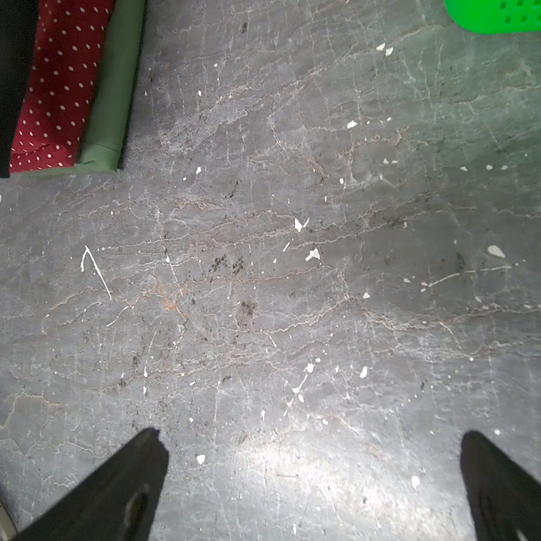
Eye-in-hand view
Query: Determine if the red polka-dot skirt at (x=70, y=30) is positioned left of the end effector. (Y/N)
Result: Y
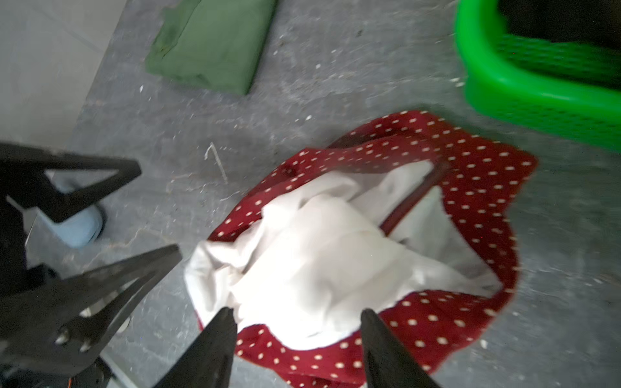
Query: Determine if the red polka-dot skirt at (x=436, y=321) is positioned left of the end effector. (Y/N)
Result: N
